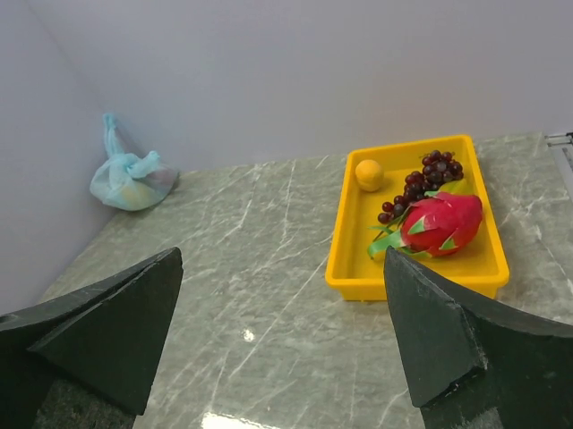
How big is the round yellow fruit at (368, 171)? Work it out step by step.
Actual size ~ 6.5 cm
Edges: (366, 160), (374, 191)
Apparent size = sqrt((374 - 366)**2 + (191 - 160)**2) = 32 px
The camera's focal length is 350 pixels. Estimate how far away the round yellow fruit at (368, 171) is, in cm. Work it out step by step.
Depth = focal length * actual size / apparent size = 350 * 6.5 / 32 = 71.1 cm
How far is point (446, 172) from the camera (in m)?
0.641
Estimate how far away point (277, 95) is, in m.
0.857
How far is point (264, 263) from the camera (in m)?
0.691
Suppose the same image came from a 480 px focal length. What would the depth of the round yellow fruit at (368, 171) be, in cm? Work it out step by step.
Depth = focal length * actual size / apparent size = 480 * 6.5 / 32 = 97.5 cm
